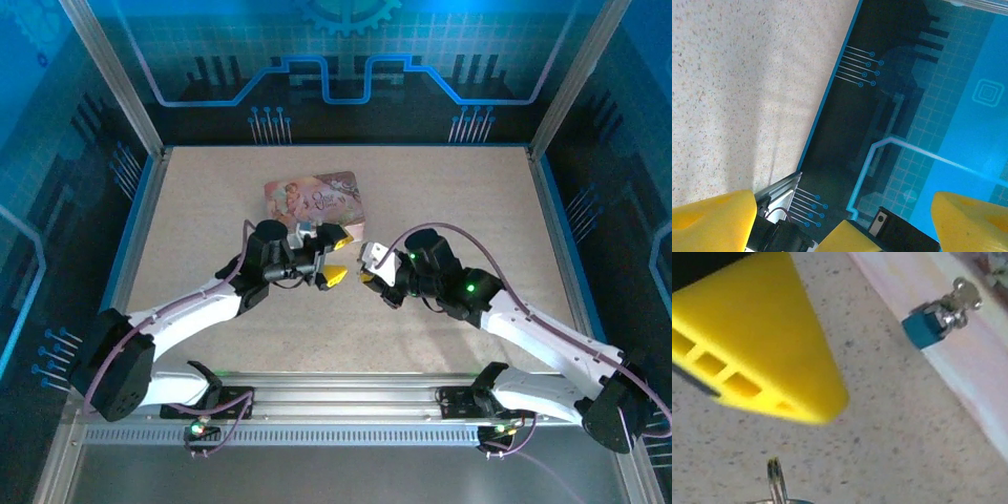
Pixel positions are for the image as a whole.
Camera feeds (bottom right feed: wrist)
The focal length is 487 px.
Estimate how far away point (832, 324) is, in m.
0.355
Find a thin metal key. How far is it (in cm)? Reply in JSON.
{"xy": [781, 502], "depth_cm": 8.9}
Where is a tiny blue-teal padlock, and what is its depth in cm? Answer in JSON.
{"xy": [933, 321], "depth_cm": 31.8}
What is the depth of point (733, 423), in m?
0.307
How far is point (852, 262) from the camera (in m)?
0.387
